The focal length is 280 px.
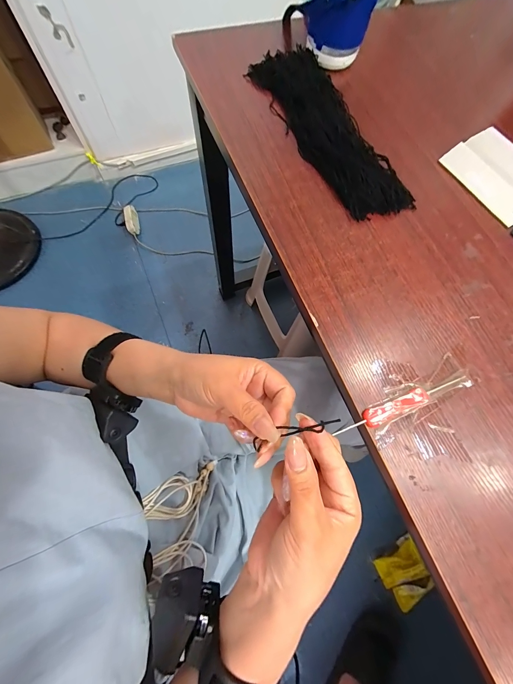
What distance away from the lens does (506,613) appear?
0.213m

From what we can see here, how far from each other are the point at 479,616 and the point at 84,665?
27.0 centimetres

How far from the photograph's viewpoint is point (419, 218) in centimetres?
34.4

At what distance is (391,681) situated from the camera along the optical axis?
737 millimetres

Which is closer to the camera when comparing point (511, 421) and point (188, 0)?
point (511, 421)

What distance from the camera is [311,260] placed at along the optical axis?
0.313 metres

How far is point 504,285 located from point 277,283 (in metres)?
0.873

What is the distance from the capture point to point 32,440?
18.3cm

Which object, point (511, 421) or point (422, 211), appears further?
point (422, 211)

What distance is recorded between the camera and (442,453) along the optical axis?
9.79 inches

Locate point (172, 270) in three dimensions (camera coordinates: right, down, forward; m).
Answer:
(-0.348, -0.298, 1.165)

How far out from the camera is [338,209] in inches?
13.45

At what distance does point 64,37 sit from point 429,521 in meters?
1.532

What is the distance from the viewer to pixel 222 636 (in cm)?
18.9

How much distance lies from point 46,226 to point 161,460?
140.5 centimetres

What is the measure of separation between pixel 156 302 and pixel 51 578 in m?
1.023

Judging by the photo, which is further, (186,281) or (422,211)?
(186,281)

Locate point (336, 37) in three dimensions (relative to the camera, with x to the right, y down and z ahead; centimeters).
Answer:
(11.0, -42.0, 38.6)

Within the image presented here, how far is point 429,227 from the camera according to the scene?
33.9 centimetres

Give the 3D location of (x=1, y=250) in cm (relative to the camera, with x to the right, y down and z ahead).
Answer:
(-108.7, -38.9, 119.4)

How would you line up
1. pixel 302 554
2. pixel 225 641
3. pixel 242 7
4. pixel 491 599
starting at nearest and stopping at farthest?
pixel 302 554 → pixel 225 641 → pixel 491 599 → pixel 242 7

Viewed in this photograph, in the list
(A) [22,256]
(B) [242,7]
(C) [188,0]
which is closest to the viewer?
(C) [188,0]

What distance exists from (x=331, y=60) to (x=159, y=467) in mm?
610
